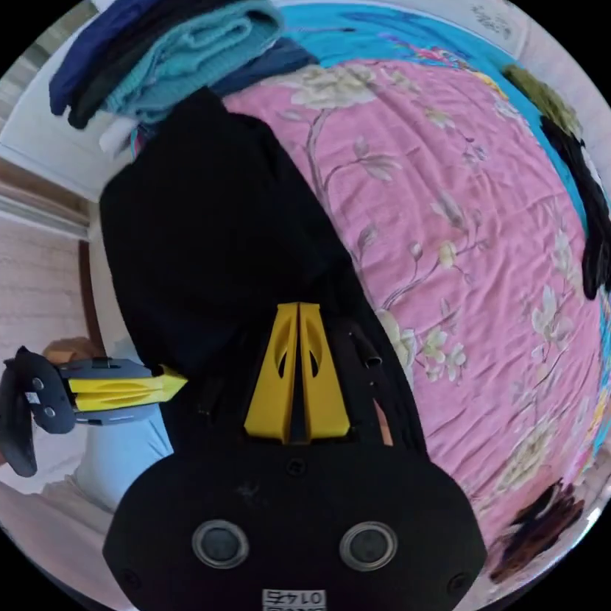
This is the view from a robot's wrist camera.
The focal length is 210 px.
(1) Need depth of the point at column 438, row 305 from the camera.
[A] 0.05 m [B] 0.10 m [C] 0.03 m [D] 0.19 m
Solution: [D] 0.19 m
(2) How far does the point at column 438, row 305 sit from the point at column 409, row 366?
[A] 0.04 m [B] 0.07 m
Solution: [B] 0.07 m
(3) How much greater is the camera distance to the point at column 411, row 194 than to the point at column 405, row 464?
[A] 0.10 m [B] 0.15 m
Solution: [B] 0.15 m
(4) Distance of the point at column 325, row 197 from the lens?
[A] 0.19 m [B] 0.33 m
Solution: [A] 0.19 m
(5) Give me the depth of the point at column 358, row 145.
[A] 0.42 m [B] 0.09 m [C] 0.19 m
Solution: [C] 0.19 m
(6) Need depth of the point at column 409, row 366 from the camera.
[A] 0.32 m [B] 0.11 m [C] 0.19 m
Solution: [C] 0.19 m
